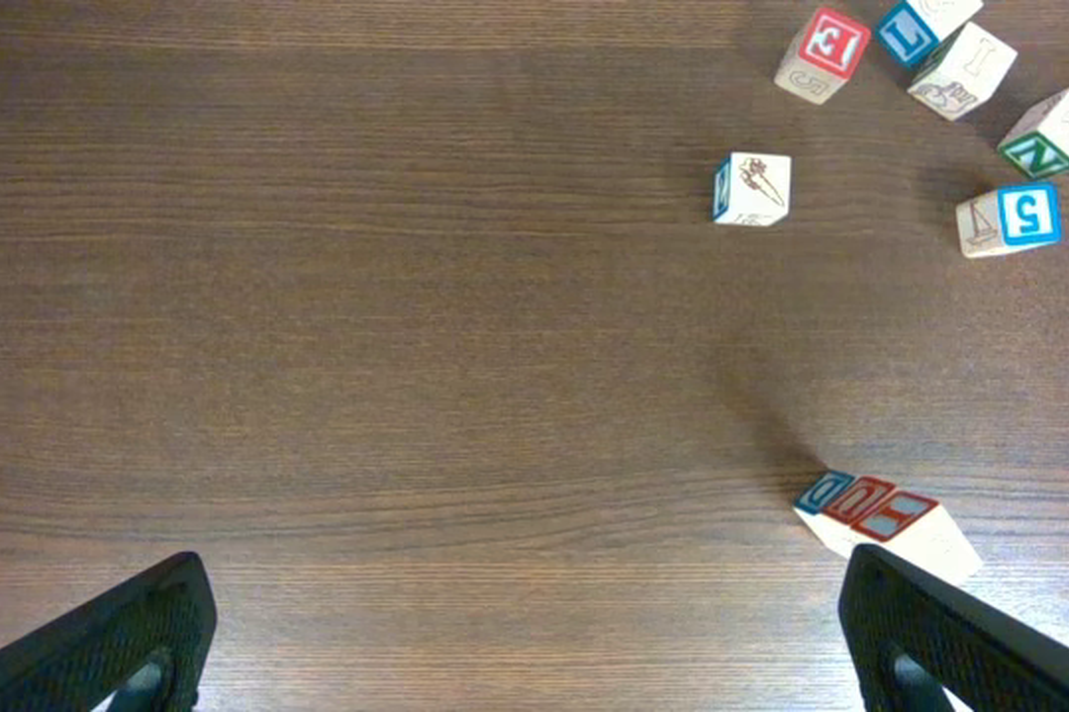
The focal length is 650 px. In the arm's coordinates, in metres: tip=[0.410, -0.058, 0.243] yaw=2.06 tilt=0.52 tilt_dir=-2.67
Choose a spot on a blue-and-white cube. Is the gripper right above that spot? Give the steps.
Blue-and-white cube: pixel (1012, 218)
Where the gripper would land: (524, 451)
Gap right in the image ≈ 0.249 m
Gap up in the image ≈ 0.123 m
Image right, in the arm's axes = (cos(yaw), sin(yaw)) = (cos(2.06), sin(2.06)) = (-0.470, 0.883)
Image up, in the arm's axes = (-sin(yaw), cos(yaw)) = (-0.883, -0.470)
Move = gap right × image right + gap up × image up = 0.249 × (-0.470, 0.883) + 0.123 × (-0.883, -0.470) = (-0.226, 0.162) m
New position = tip + move = (0.410, -0.058) + (-0.226, 0.162) = (0.184, 0.104) m
Distance to move = √((-0.226)² + 0.162²) = 0.278 m
Lined up (within 0.02 m)? 0.278 ≥ 0.02, so no
